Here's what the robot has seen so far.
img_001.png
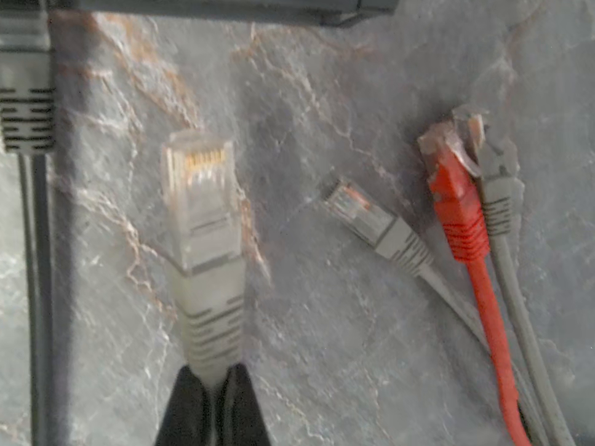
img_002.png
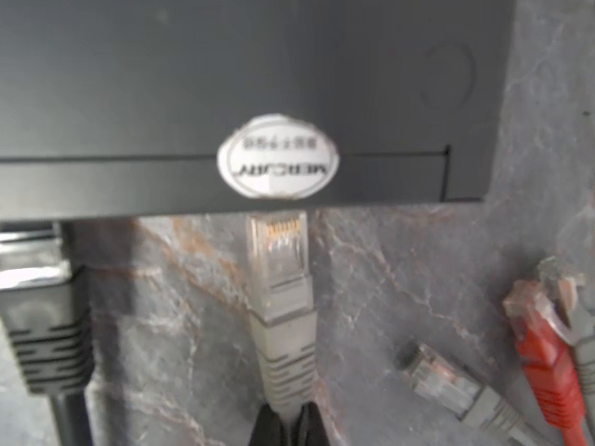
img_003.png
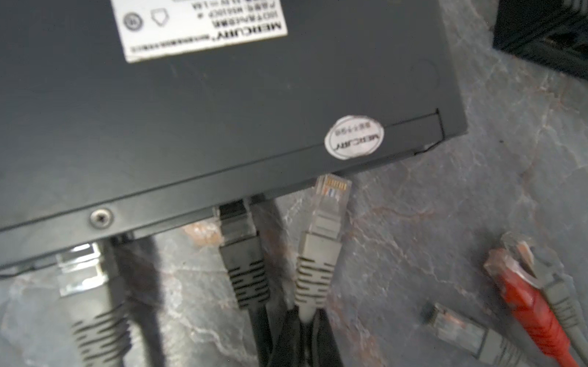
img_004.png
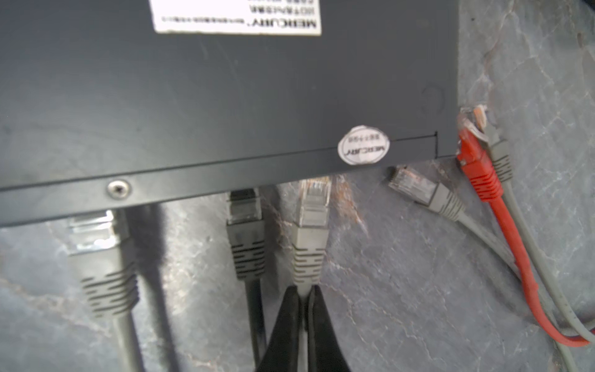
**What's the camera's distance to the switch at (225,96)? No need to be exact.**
6 cm

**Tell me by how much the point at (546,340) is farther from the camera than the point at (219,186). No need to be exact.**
10 cm

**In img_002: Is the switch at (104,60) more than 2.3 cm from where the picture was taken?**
yes

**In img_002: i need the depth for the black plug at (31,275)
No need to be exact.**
6 cm

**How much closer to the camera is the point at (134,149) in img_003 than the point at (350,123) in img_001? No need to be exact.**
6 cm

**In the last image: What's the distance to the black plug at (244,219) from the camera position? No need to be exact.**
8 cm

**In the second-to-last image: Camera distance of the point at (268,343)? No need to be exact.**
9 cm

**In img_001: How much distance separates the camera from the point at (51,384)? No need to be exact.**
12 cm

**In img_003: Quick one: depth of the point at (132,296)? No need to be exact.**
9 cm

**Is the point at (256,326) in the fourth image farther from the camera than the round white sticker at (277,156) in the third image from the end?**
yes

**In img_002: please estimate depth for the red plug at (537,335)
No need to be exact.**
10 cm

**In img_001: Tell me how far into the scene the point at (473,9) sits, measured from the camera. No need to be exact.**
14 cm

